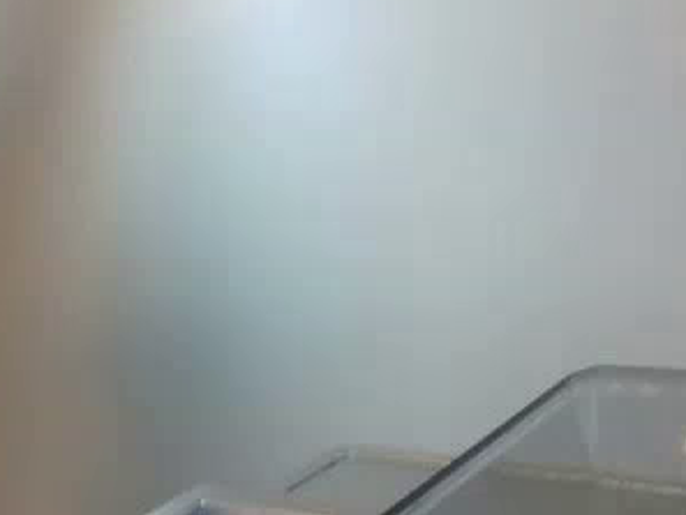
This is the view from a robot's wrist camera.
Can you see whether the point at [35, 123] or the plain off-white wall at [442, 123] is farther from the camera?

I'd go with the point at [35, 123].

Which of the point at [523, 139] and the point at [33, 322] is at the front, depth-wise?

The point at [523, 139] is closest.

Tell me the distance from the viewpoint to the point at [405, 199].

Close to 1.25 m.

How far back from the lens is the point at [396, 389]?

Roughly 1.28 m from the viewpoint.

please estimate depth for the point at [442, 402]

It's 1.25 m away.

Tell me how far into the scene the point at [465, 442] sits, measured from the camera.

Depth: 1.25 m.

